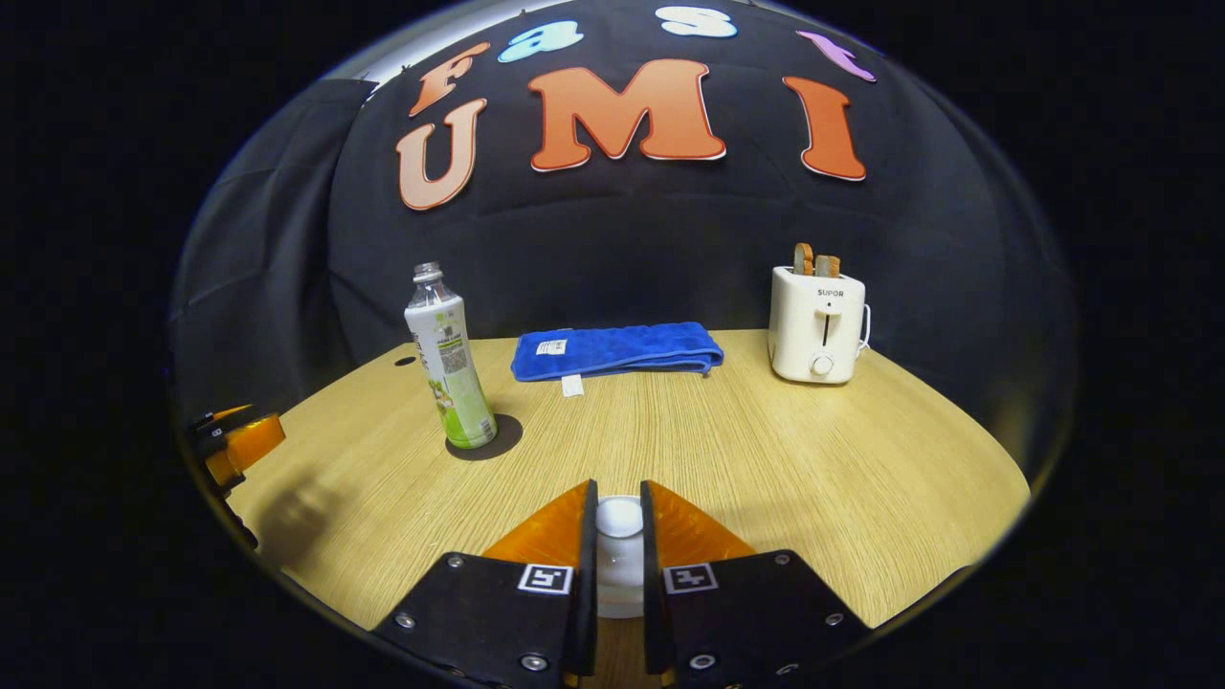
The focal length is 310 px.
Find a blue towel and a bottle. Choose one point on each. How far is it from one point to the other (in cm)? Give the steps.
Blue towel: pixel (674, 345), depth ≈ 49.2 cm
Bottle: pixel (435, 307), depth ≈ 23.0 cm
Difference in the image plane ≈ 25.5 cm
Depth difference = 49.2 − 23.0 = 26.2 cm
Distance = √(difference in the image plane² + depth difference²) = √(25.5² + 26.2²) = 36.6 cm
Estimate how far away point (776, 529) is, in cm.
16.2
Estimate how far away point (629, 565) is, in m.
0.089
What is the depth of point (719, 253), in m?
0.544
